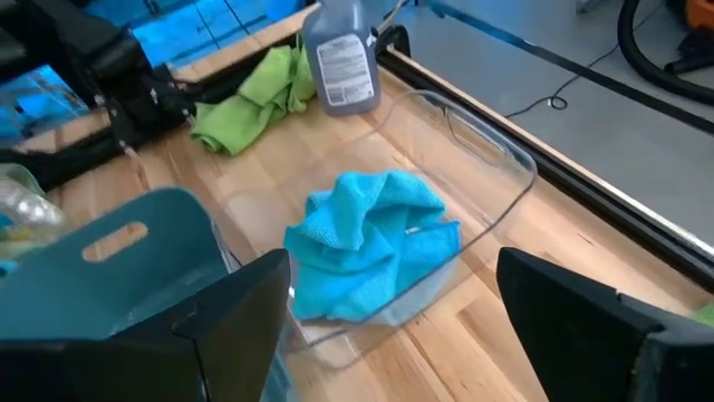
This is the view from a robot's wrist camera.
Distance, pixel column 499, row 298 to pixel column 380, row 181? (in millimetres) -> Estimated: 158 millimetres.
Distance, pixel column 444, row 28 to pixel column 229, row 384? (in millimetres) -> Estimated: 2533 millimetres.
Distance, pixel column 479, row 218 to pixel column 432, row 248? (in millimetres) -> Estimated: 69 millimetres.
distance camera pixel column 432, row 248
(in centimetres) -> Roughly 37.3 centimetres from the viewpoint.
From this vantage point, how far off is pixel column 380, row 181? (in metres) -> That's 0.354 metres.
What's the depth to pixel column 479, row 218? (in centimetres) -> The depth is 39.8 centimetres.
